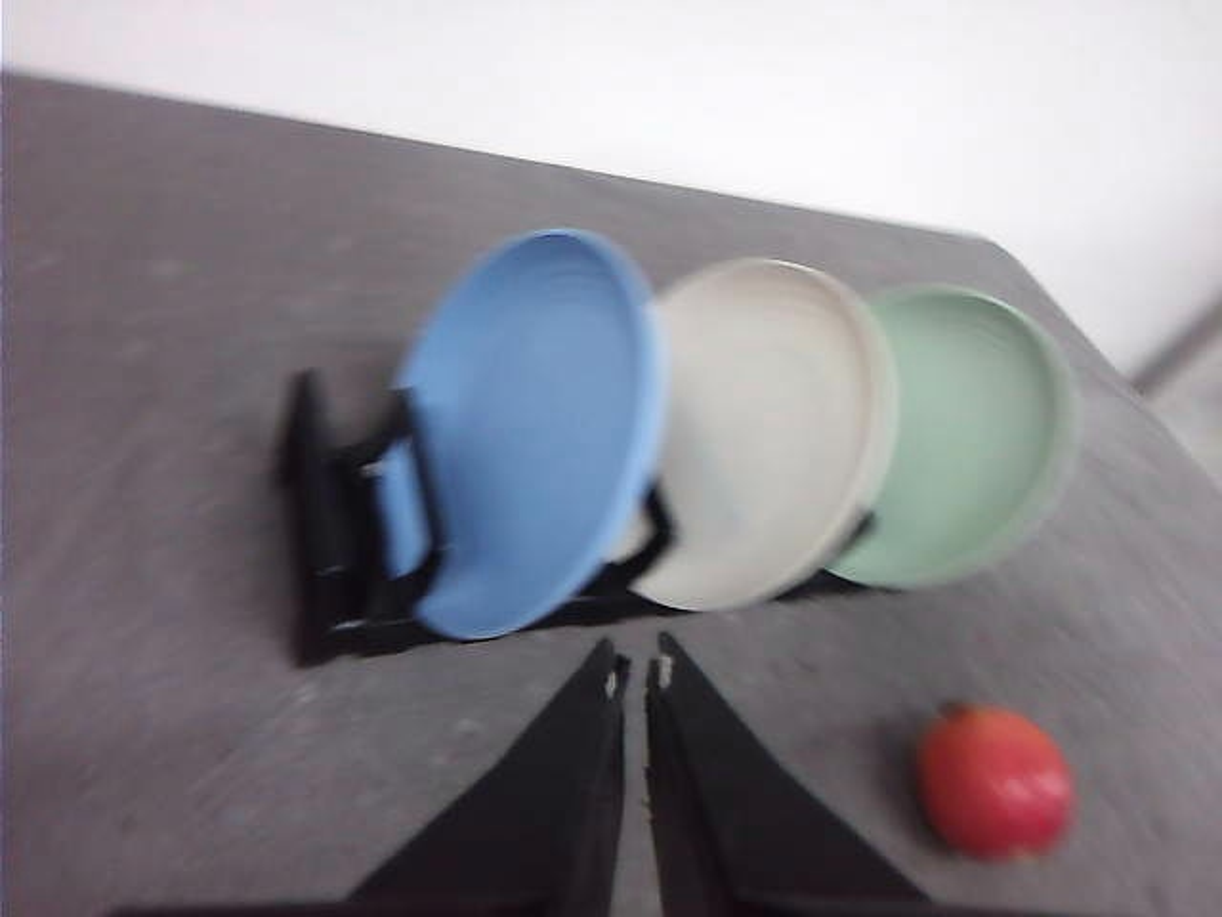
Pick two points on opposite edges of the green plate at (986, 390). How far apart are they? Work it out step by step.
True size ≈ 18.8 cm
Opposite edges: (939, 582), (984, 295)
Apparent size = √((984 - 939)² + (582 - 295)²) = 291 px
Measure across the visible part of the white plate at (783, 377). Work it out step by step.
True size ≈ 18.9 cm
Opposite edges: (755, 601), (785, 262)
Apparent size = √((785 - 755)² + (601 - 262)²) = 340 px
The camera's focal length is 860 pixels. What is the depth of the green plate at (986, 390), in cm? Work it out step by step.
Distance = focal length · true size / apparent size = 860 · 18.8 / 291 = 55.6 cm
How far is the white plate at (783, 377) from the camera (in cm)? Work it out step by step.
Distance = focal length · true size / apparent size = 860 · 18.9 / 340 = 47.8 cm
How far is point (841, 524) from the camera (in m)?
0.442
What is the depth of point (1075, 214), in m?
1.169
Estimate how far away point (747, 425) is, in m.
0.509
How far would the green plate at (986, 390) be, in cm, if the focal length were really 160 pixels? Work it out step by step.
Distance = focal length · true size / apparent size = 160 · 18.8 / 291 = 10.3 cm
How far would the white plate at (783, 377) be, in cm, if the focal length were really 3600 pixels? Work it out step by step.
Distance = focal length · true size / apparent size = 3600 · 18.9 / 340 = 200.1 cm
